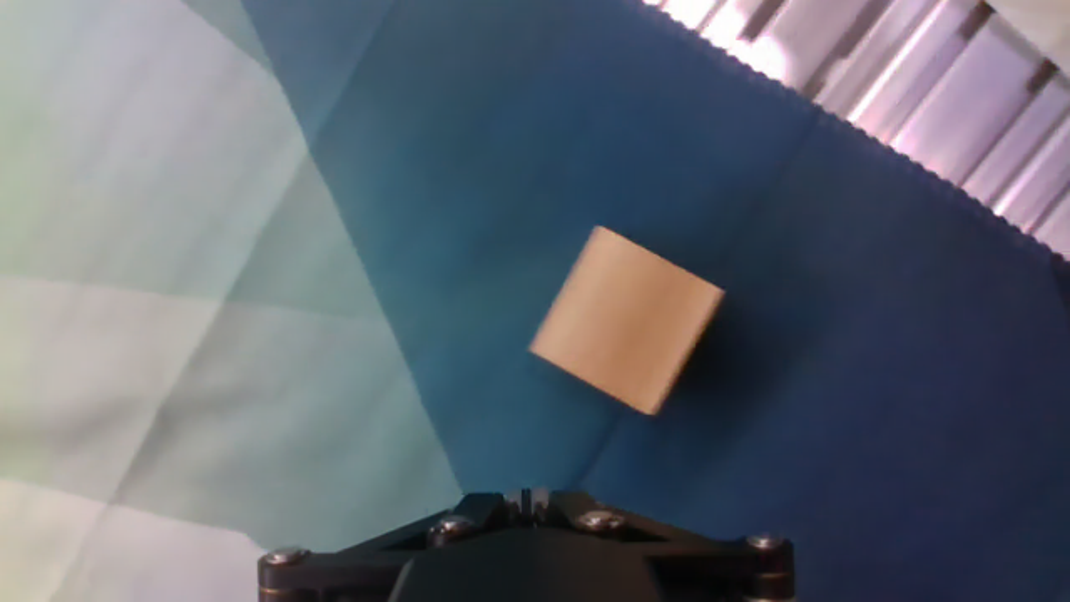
Confirm or deny: the block is wider than 3 centimetres. Return a boolean.
True

At what distance from the camera does the block appear, in cm? No need to be exact. Digits only.
32

